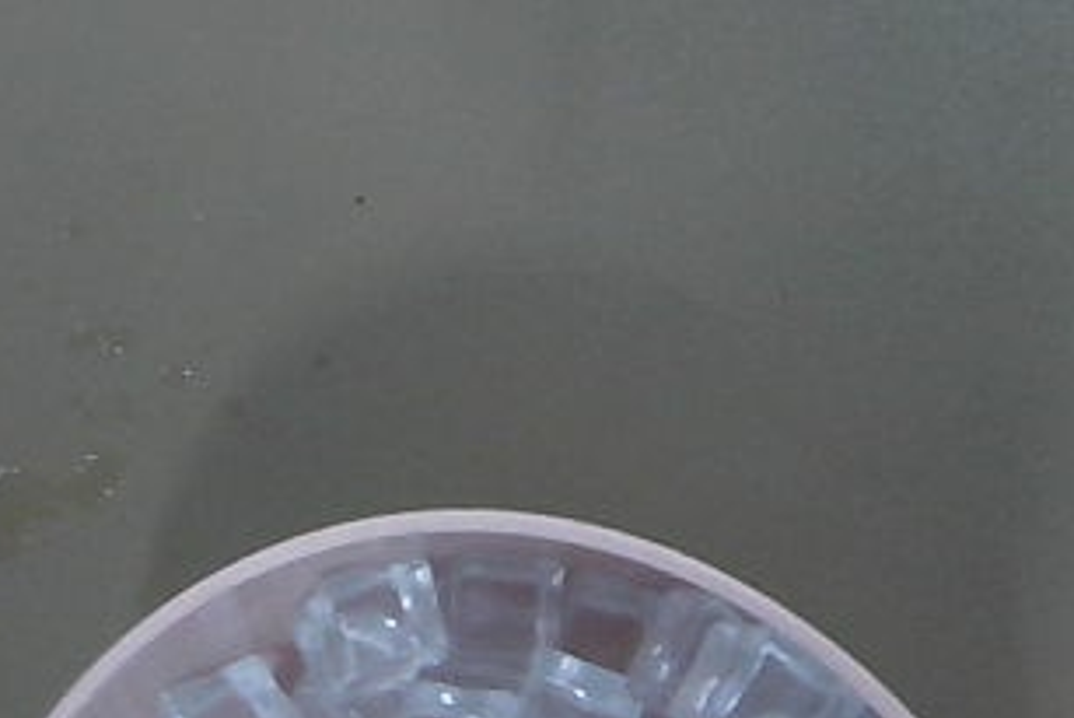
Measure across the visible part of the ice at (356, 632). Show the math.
Physical size: about 2.8 cm
Endpoints: (297, 647), (440, 611)
Size in the image = sqrt((440 - 297)^2 + (647 - 611)^2) = 147 px
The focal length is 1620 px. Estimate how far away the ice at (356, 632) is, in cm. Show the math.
Distance = focal length * physical size / size in the image = 1620 * 2.8 / 147 = 30.9 cm
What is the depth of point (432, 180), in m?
0.386
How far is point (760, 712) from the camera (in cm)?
27.6
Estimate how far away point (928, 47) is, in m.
0.366
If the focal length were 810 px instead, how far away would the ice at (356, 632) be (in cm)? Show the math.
Distance = focal length * physical size / size in the image = 810 * 2.8 / 147 = 15.4 cm
